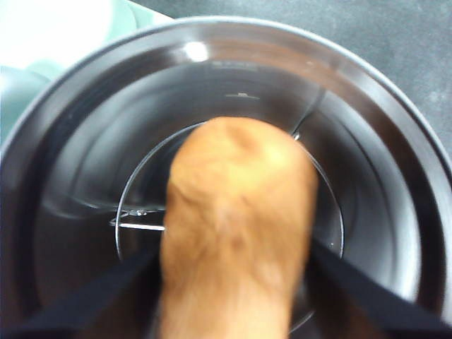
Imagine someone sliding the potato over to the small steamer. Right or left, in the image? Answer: right
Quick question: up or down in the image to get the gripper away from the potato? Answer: down
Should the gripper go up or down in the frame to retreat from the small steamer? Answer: down
